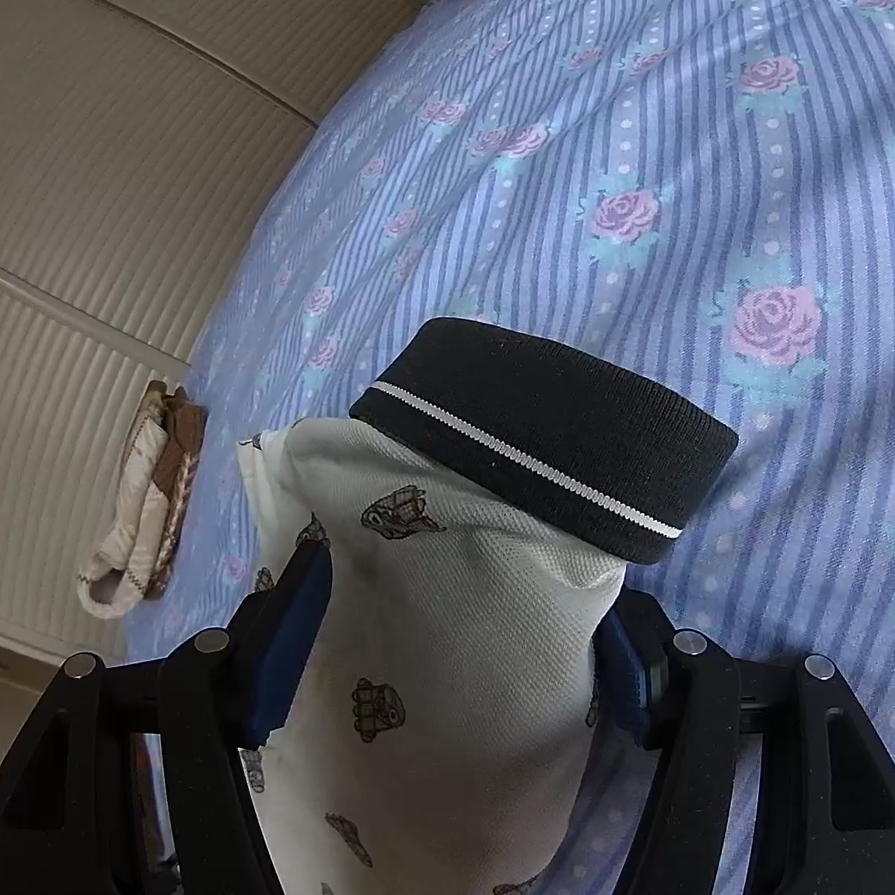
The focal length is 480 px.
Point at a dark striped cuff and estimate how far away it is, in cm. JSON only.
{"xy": [583, 443], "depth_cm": 7.8}
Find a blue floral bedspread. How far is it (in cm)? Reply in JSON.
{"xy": [734, 141], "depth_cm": 10.3}
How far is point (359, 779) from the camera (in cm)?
10.2
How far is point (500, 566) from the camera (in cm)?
8.8
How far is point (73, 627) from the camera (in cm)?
93.8
